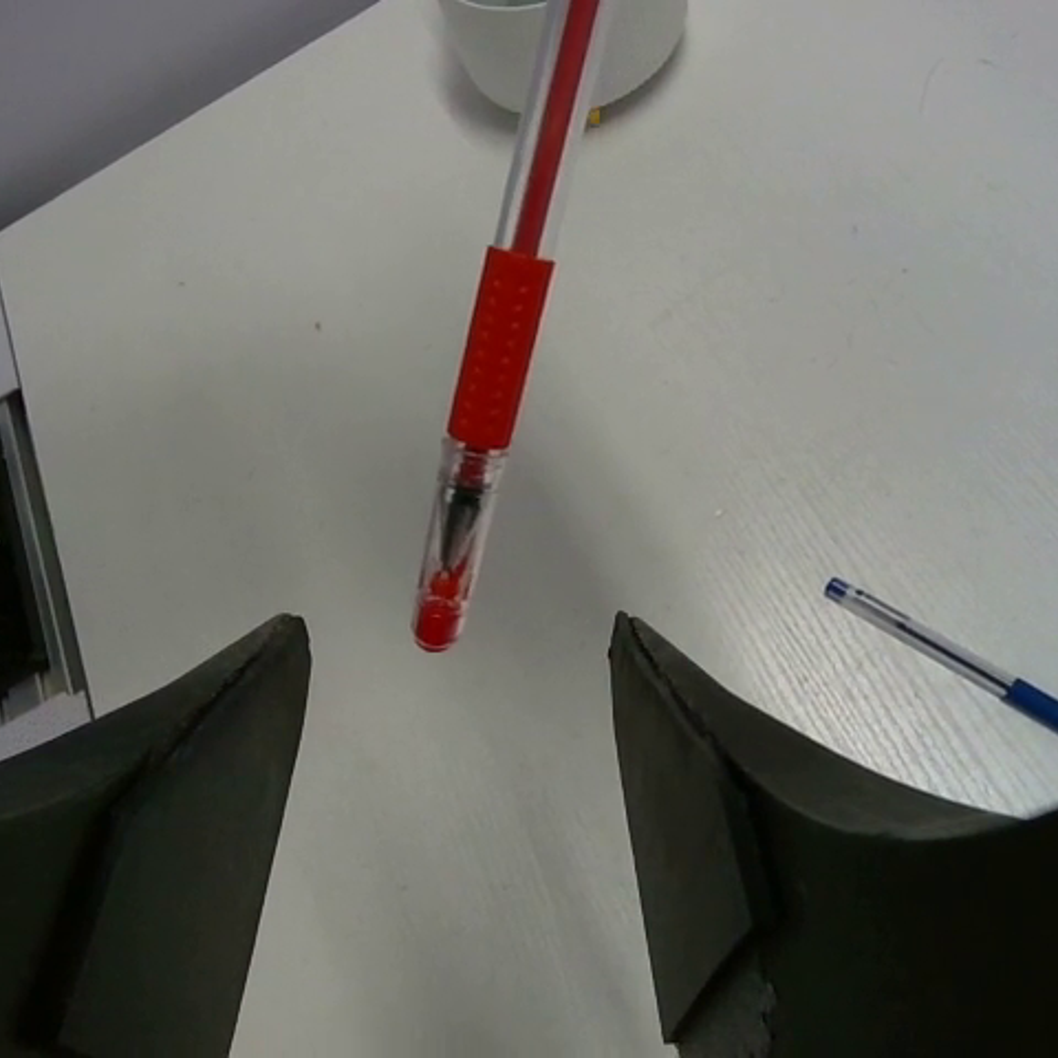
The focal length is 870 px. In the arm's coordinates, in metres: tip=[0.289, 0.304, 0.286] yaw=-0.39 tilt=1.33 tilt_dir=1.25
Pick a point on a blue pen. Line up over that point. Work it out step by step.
Blue pen: at (979, 673)
Going straight down, the gripper lands at: (457, 637)
Error right in the image ≈ 0.151 m
Error up in the image ≈ 0.056 m (as if seen from straight overhead; perspective puts the point's pixel below the landing spot)
Image right, in the arm's axes = (cos(yaw), sin(yaw)) = (cos(-0.39), sin(-0.39)) = (0.925, -0.380)
Image up, in the arm's axes = (-sin(yaw), cos(yaw)) = (0.380, 0.925)
Move = error right × image right + error up × image up = 0.151 × (0.925, -0.380) + 0.056 × (0.380, 0.925) = (0.161, -0.006) m
New position = tip + move = (0.289, 0.304) + (0.161, -0.006) = (0.450, 0.298) m
Length of the move = √(0.161² + (-0.006)²) = 0.161 m
Lined up already (within 0.02 m)? 0.161 ≥ 0.02, so no
